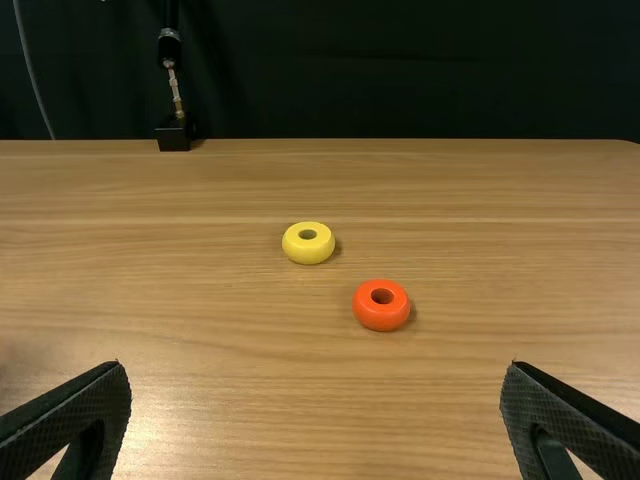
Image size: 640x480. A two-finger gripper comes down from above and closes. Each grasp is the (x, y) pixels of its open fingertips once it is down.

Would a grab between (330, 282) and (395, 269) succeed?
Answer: No

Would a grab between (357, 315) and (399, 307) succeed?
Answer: No

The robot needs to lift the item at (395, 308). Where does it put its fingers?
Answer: [[339, 305], [422, 318]]

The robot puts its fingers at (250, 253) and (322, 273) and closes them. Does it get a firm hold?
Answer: No

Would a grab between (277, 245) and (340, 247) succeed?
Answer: Yes

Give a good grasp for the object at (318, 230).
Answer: [[271, 250], [344, 248]]

